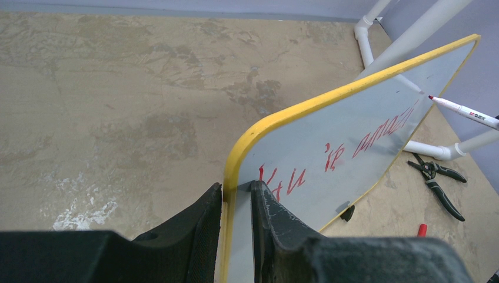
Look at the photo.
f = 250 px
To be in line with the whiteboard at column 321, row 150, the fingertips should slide 2.3 inches right.
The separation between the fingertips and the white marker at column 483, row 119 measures 11.3 inches.
